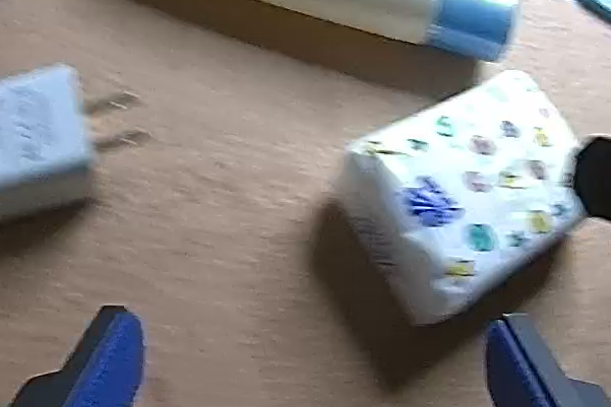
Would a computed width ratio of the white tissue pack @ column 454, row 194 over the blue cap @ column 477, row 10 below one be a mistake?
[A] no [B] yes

[B] yes

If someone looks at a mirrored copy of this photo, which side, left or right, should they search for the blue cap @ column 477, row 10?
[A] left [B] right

[A] left

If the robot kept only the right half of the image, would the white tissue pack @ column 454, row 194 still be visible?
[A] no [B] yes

[B] yes

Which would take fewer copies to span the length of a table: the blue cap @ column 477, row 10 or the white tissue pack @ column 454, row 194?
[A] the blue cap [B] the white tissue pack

[B] the white tissue pack

